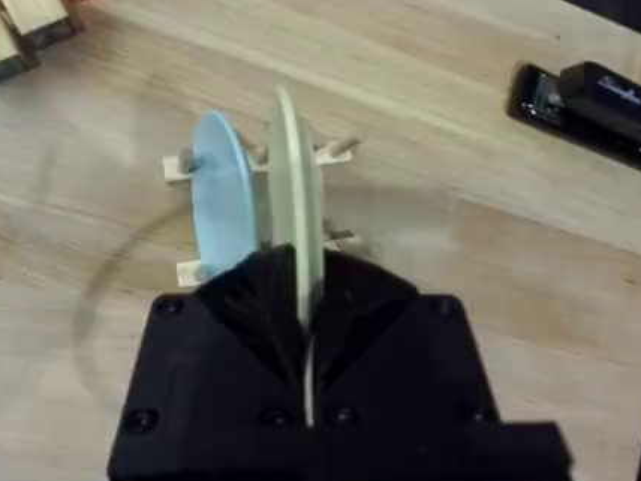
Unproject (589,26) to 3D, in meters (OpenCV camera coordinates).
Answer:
(0.219, -0.175, 0.450)

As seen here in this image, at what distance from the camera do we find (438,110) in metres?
0.41

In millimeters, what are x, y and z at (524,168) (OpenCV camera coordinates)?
(159, -56, 431)

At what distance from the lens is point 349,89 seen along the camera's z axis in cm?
39.2

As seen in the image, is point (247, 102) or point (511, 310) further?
point (511, 310)

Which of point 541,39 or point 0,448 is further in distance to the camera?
point 541,39

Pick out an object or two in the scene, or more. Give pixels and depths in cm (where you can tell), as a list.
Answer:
- dish rack (180, 170): 33.7 cm
- pale blue plate (219, 203): 31.2 cm
- cream-yellow plate (294, 210)

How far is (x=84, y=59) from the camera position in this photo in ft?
1.13

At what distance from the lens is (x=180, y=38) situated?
1.183ft

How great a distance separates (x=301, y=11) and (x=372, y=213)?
0.15 meters

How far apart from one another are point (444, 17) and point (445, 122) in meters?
0.08

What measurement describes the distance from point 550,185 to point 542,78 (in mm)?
82

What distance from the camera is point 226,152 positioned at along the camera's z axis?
27.6 cm

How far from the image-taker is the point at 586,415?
1.453 ft

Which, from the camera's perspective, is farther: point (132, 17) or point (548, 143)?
point (548, 143)

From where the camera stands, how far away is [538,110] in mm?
418

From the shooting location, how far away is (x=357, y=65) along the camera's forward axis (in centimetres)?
39.4

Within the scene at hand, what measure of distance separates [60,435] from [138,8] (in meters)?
0.28
